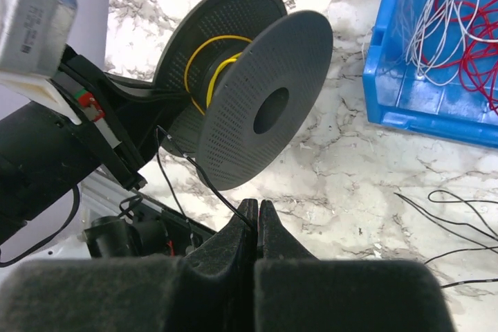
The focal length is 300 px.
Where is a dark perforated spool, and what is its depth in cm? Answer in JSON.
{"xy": [278, 72], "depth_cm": 24.6}
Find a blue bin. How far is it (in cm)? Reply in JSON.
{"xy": [438, 117], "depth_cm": 27.2}
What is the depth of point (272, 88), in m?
0.253
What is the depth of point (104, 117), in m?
0.179
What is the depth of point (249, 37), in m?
0.283
